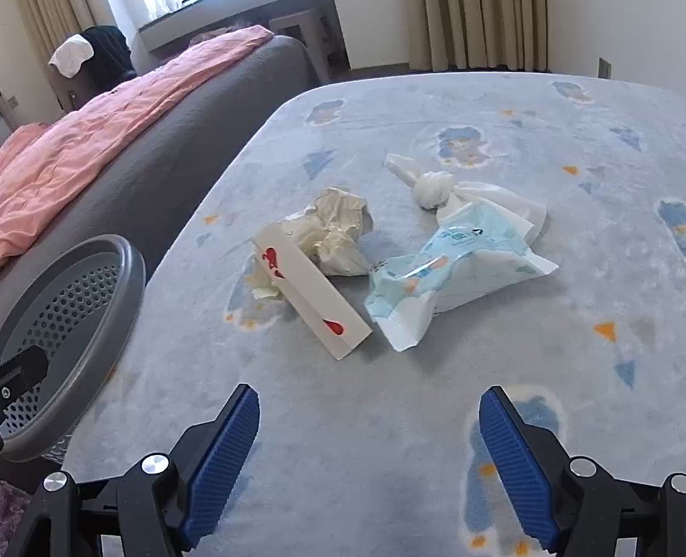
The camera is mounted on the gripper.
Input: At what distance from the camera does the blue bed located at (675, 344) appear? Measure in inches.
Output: 6.1 in
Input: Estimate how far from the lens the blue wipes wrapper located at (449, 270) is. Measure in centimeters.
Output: 18.5 cm
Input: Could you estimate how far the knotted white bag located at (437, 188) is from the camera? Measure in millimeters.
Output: 265 mm
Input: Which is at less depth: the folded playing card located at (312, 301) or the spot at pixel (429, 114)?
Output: The folded playing card located at (312, 301)
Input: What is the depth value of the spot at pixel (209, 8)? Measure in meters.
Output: 1.814 m
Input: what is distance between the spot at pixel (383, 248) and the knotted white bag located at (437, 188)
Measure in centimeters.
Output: 6.1 cm
